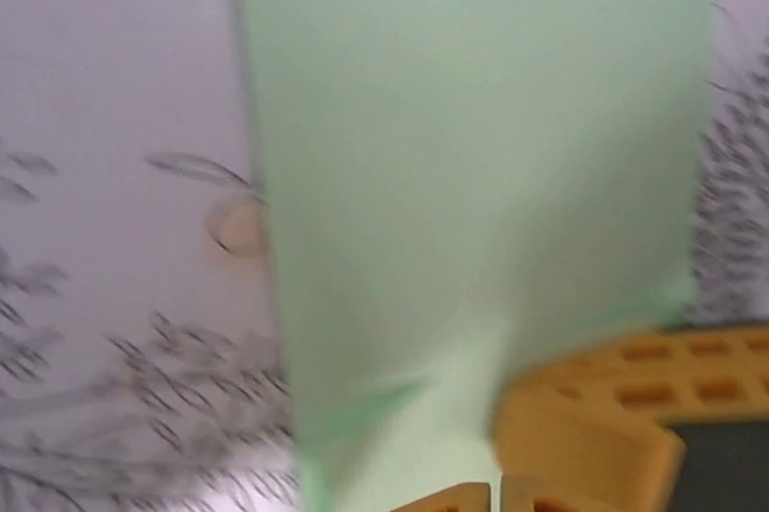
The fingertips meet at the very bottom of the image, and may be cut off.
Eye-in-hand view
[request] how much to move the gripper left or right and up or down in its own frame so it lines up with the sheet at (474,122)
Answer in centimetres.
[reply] 0.4 centimetres to the left, 4.8 centimetres up.
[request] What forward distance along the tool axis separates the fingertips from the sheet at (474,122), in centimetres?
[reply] 3.7 centimetres.
